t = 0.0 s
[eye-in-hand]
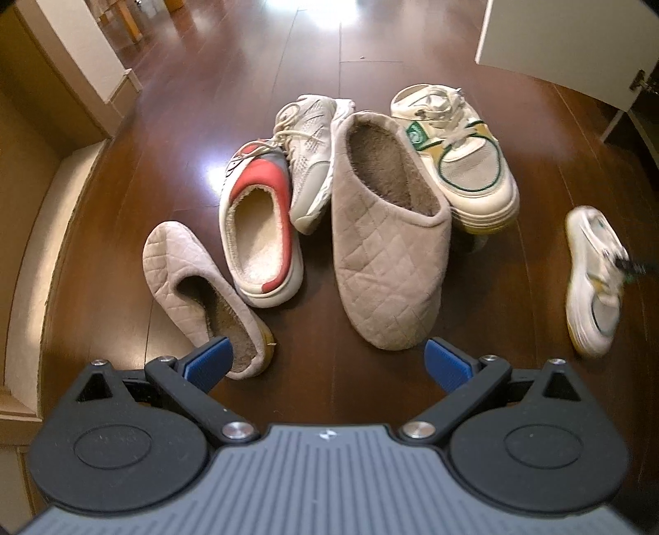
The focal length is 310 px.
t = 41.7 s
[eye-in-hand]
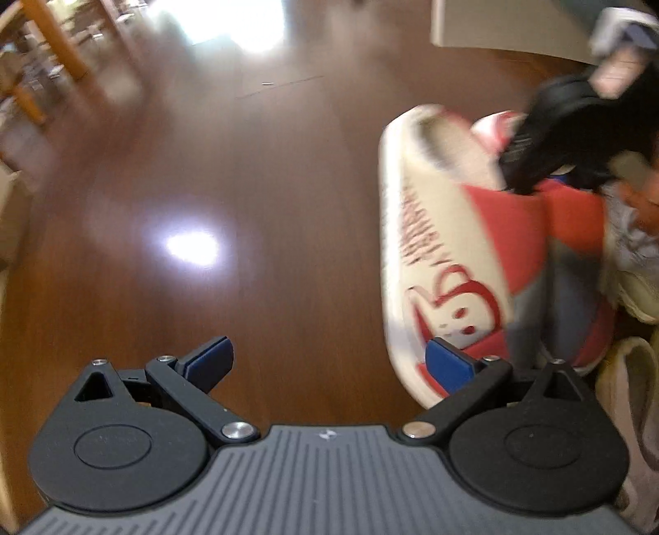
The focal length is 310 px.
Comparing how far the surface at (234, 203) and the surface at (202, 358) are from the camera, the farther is the surface at (234, 203).
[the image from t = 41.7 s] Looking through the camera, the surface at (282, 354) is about 240 millimetres away.
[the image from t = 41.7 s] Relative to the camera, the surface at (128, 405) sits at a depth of 62 millimetres.
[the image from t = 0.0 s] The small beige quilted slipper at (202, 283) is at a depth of 391 millimetres.
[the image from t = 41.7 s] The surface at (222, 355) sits 127 millimetres from the camera.
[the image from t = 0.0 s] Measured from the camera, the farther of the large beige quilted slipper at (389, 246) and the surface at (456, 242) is the surface at (456, 242).
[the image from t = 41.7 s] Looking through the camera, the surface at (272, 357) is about 239 millimetres away.
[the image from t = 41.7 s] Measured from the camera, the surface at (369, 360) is 230 millimetres away.
